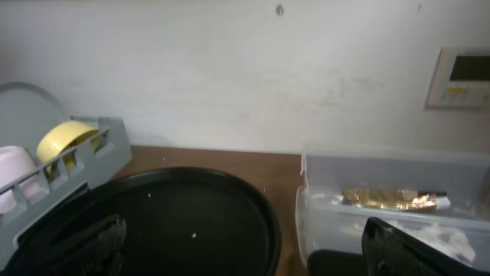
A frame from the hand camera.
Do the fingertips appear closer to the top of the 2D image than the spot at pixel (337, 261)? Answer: yes
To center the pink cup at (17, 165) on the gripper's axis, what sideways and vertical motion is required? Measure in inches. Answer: left: 13.7 / down: 4.9
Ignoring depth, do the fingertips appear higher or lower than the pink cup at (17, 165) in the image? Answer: lower
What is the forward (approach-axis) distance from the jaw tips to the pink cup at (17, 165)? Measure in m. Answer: 0.254
